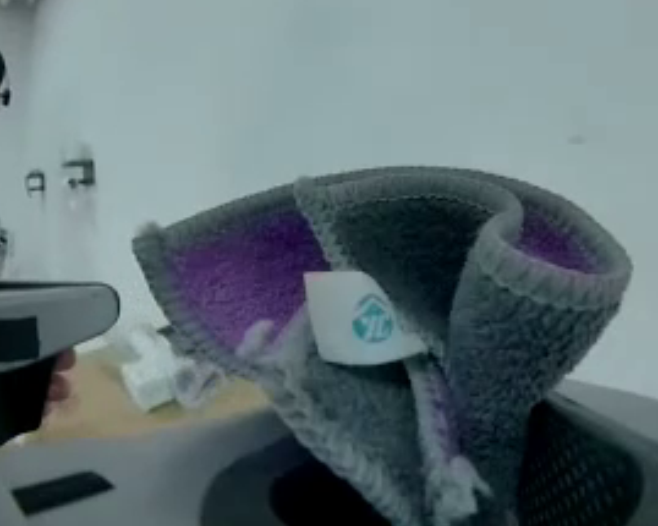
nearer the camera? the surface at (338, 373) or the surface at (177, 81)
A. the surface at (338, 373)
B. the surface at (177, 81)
A
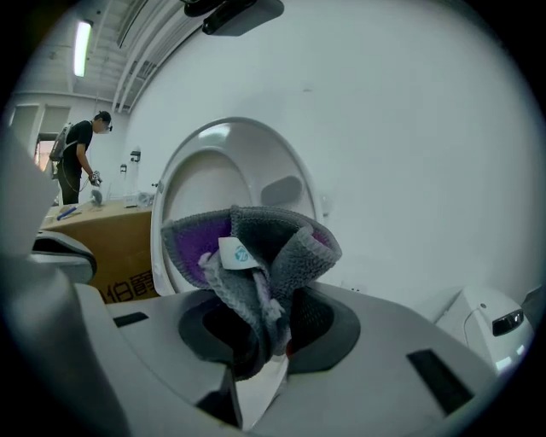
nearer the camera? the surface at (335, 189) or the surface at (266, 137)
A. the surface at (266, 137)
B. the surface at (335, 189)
A
